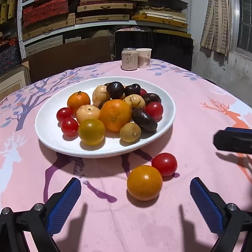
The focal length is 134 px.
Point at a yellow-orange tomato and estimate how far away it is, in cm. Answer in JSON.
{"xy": [144, 182], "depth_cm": 12.1}
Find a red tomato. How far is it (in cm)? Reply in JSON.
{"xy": [164, 164], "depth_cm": 15.0}
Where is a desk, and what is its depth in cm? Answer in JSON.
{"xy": [192, 112], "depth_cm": 26.9}
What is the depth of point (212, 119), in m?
0.253
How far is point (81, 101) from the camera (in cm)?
21.9
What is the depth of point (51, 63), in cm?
90.6
